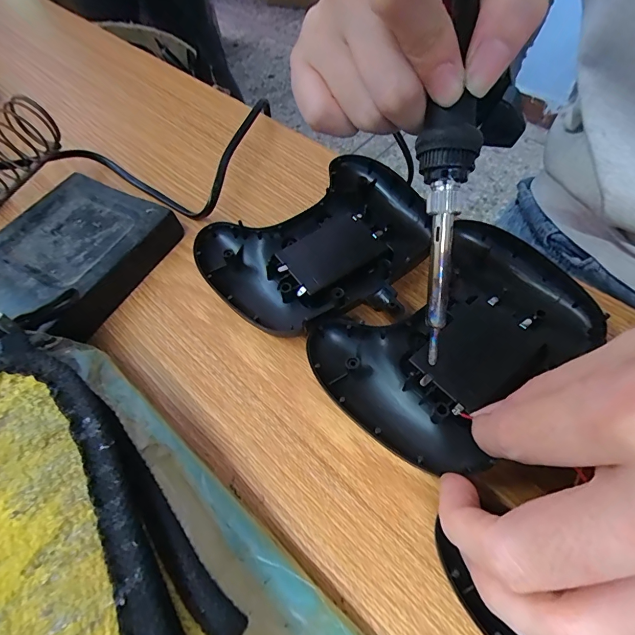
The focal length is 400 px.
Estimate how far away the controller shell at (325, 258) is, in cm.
22.2
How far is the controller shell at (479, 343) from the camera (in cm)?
18.6
